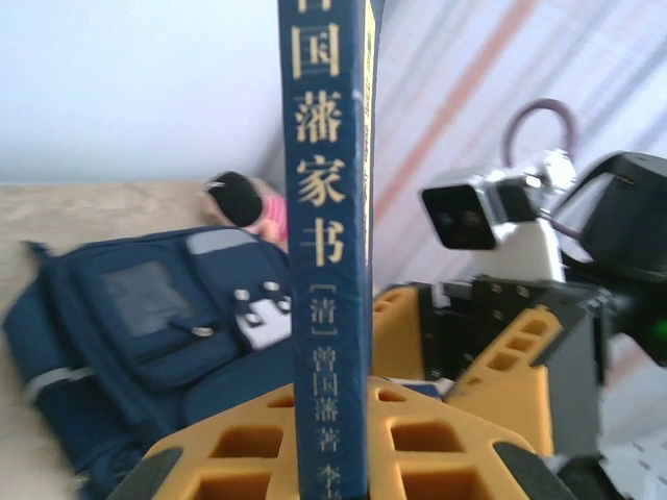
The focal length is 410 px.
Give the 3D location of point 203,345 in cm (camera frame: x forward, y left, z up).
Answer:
(42.7, 13.2, -10.3)

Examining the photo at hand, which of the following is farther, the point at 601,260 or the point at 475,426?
the point at 601,260

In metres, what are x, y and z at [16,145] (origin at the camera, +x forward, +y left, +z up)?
(0.561, 0.437, 0.143)

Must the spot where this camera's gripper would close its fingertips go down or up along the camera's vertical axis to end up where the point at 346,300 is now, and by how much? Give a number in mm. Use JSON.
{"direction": "up", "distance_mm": 27}

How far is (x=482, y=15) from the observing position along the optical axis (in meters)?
0.73

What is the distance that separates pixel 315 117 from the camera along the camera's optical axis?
0.160 feet

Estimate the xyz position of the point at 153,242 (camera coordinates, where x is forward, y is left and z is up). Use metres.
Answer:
(0.486, 0.211, 0.006)

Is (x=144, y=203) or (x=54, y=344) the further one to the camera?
(x=144, y=203)

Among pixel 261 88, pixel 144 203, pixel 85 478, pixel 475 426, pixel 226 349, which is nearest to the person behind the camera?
pixel 475 426

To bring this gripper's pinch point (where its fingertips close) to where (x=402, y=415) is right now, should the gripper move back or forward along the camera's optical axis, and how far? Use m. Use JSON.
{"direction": "back", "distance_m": 0.022}

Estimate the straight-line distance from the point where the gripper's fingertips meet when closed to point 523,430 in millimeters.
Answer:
91

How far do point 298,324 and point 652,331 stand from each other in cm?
29.1

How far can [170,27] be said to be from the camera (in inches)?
23.89

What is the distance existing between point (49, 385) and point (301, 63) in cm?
37.6

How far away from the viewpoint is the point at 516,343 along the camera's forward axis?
167 millimetres

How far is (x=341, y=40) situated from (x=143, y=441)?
37.3cm

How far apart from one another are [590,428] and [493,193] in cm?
11.2

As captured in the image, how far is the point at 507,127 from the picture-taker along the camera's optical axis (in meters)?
0.74

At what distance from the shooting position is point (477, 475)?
0.06 metres

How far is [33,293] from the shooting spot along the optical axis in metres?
0.37

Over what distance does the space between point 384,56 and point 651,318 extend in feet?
2.42

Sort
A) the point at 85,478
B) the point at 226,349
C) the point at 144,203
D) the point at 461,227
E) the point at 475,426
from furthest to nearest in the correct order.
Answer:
the point at 144,203 > the point at 226,349 > the point at 85,478 > the point at 461,227 > the point at 475,426

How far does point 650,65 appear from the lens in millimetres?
621

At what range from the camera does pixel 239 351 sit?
447 mm

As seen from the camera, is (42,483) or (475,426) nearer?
(475,426)

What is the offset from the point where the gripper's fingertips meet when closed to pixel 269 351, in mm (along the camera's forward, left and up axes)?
(367, 69, -84)

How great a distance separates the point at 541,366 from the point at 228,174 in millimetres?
606
